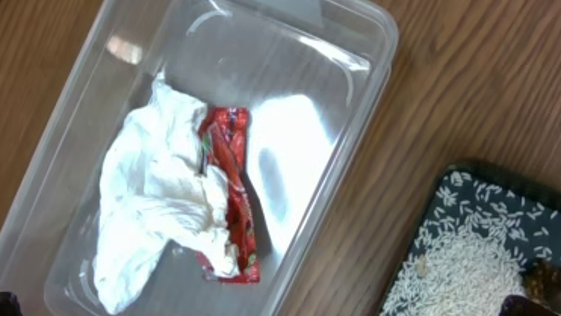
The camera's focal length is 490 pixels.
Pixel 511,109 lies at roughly 0.370m from the camera.
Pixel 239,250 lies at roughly 0.355m from the camera.
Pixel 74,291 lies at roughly 0.423m from the camera.
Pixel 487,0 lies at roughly 0.374m from the camera.
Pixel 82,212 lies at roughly 0.417m from the camera.
